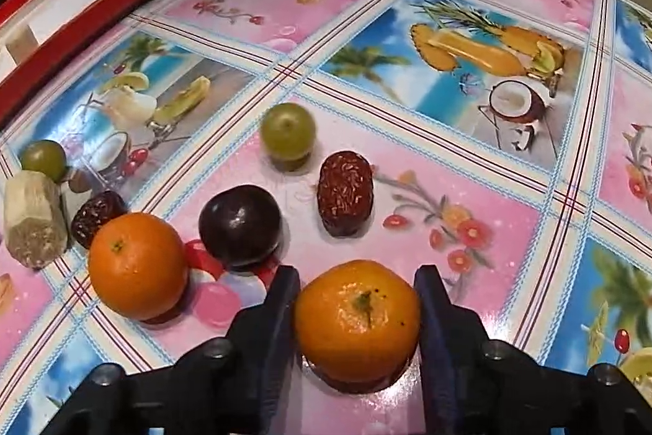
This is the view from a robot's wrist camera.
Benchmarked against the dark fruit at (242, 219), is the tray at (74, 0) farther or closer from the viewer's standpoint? farther
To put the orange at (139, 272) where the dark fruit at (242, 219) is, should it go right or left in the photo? right
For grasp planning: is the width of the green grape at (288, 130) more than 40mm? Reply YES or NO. NO
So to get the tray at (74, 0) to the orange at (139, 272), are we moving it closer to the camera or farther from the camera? closer
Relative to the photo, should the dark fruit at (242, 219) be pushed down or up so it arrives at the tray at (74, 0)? up
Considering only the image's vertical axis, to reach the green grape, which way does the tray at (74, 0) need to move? down
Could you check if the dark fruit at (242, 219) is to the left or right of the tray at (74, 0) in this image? right
